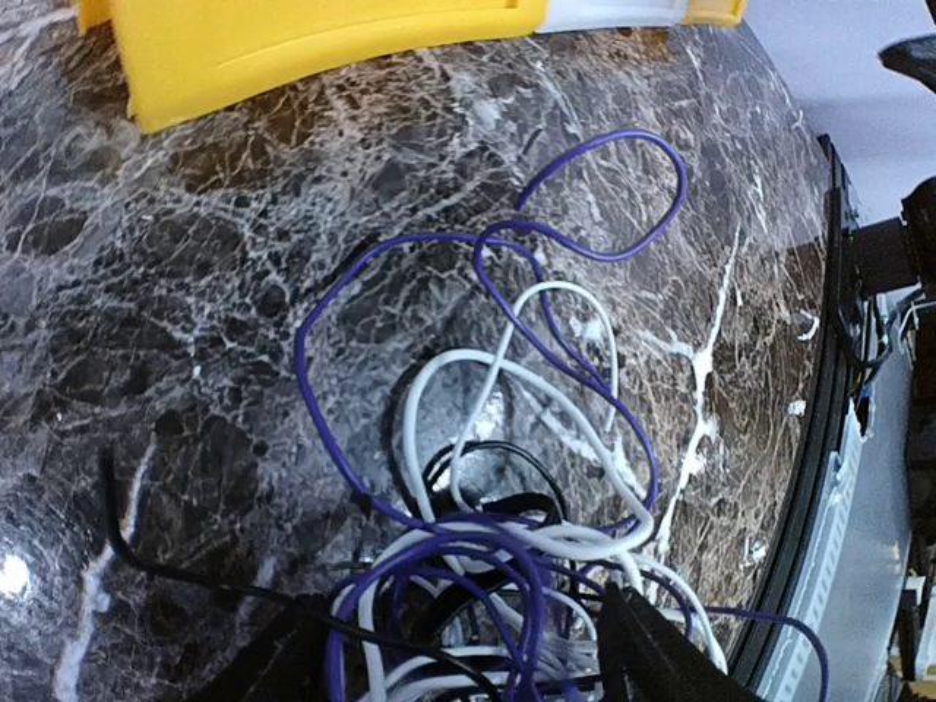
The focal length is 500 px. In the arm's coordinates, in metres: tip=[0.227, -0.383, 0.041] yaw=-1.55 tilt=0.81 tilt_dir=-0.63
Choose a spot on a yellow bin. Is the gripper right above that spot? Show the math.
Yellow bin: pixel (196, 57)
Where the gripper would land: (425, 598)
Gap right in the image ≈ -0.062 m
Gap up in the image ≈ 0.101 m
Image right, in the arm's axes = (cos(yaw), sin(yaw)) = (cos(-1.55), sin(-1.55)) = (0.021, -1.000)
Image up, in the arm's axes = (-sin(yaw), cos(yaw)) = (1.000, 0.021)
Move = gap right × image right + gap up × image up = -0.062 × (0.021, -1.000) + 0.101 × (1.000, 0.021) = (0.100, 0.064) m
Goal = tip + move = (0.227, -0.383) + (0.100, 0.064) = (0.327, -0.319) m
Distance to move = √(0.100² + 0.064²) = 0.119 m
Lined up (within 0.02 m)? 0.119 ≥ 0.02, so no
